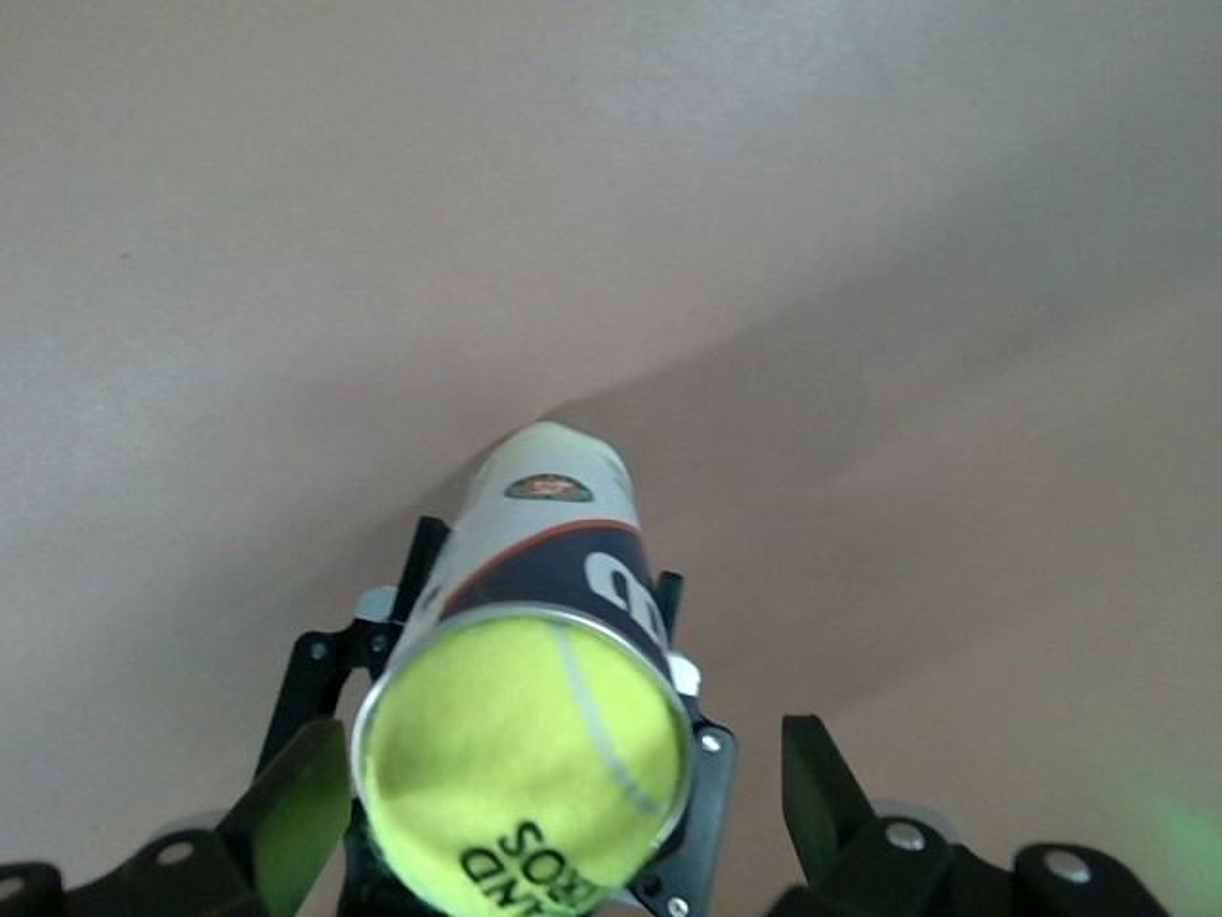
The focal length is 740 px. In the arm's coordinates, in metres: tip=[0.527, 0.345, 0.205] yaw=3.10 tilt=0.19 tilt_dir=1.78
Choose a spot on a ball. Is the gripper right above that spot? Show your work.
Ball: pixel (526, 765)
Where the gripper would land: (566, 730)
Offset right in the image ≈ -0.008 m
Offset up in the image ≈ 0.004 m
Image right, in the arm's axes = (cos(yaw), sin(yaw)) = (cos(3.10), sin(3.10)) = (-0.999, 0.042)
Image up, in the arm's axes = (-sin(yaw), cos(yaw)) = (-0.042, -0.999)
Move = offset right × image right + offset up × image up = -0.008 × (-0.999, 0.042) + 0.004 × (-0.042, -0.999) = (0.008, -0.004) m
Target = tip + move = (0.527, 0.345) + (0.008, -0.004) = (0.535, 0.341) m
Length of the move = √(0.008² + (-0.004)²) = 0.009 m
Lined up (within 0.02 m)? 0.009 < 0.02, so yes
